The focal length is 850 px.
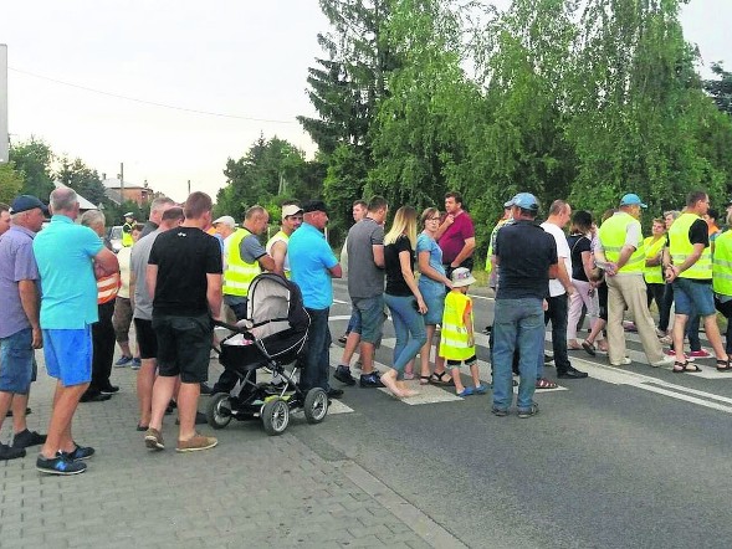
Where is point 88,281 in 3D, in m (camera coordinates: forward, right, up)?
(6.25, -2.05, -0.05)

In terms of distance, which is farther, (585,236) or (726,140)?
(726,140)

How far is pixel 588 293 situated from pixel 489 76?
2612 centimetres

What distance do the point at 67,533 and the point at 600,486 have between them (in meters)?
3.42

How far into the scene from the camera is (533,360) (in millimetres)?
7777

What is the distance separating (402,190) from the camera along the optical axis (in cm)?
4162

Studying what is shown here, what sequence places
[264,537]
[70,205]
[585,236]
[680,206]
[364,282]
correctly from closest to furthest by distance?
[264,537]
[70,205]
[364,282]
[585,236]
[680,206]

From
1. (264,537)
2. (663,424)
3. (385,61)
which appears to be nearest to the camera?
(264,537)

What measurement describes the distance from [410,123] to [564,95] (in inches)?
317

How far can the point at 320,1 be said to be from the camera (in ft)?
157

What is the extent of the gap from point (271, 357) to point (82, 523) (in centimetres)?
248

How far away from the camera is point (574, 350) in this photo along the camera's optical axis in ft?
38.5

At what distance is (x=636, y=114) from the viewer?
3276 centimetres

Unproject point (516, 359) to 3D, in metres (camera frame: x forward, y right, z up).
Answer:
(9.58, 1.69, -0.96)

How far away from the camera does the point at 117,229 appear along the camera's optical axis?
39.2m

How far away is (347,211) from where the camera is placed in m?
49.2

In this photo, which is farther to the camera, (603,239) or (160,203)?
(603,239)

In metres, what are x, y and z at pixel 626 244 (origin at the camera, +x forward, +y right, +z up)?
(10.01, 3.06, 0.36)

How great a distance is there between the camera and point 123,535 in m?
4.76

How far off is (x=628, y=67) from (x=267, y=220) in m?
28.4

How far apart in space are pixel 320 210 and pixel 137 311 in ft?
6.34

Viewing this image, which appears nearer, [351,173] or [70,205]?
[70,205]

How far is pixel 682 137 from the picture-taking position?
112 feet
